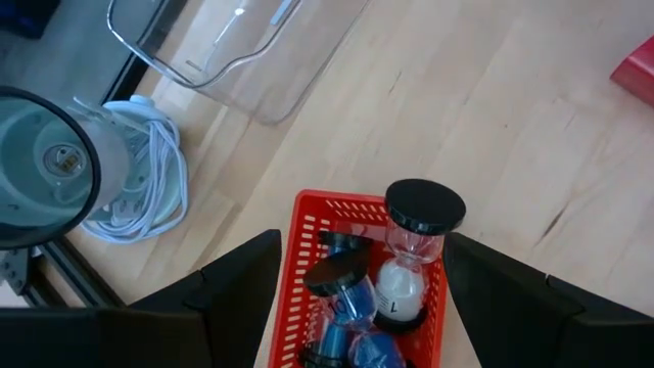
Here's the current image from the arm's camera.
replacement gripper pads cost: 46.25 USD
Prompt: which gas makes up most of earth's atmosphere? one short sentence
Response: Nitrogen makes up most of Earth's atmosphere, at about 78%.

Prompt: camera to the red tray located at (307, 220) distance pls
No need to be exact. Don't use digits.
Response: Twenty-six centimetres.

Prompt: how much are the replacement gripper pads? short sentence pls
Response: The replacement gripper pads cost 46.25 USD.

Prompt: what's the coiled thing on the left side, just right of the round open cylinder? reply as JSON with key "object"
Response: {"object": "white cable"}

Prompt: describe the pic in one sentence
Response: A black gripper is over a wooden table with a red basket of black-capped sand timers, a clear plastic bin, a coiled white cable and a clear cylinder to the left.

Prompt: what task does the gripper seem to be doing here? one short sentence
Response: It seems to be picking up or placing a black-capped sand timer at the red basket.

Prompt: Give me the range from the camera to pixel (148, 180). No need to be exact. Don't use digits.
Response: Thirty-four centimetres.

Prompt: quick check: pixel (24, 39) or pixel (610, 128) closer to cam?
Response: Pixel (610, 128).

